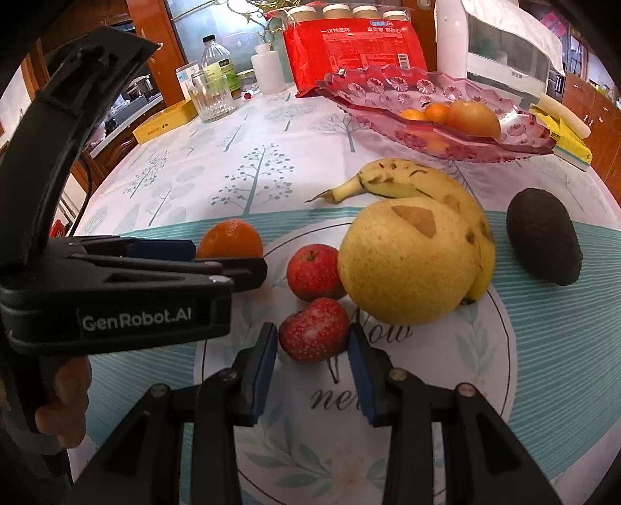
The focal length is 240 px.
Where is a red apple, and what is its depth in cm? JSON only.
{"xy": [311, 335], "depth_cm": 10.1}
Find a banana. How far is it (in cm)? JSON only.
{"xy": [391, 178], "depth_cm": 16.4}
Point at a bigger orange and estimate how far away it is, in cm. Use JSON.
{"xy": [231, 237], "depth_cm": 13.7}
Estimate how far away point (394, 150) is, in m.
0.224
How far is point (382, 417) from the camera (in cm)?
6.3
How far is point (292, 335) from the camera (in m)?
0.103
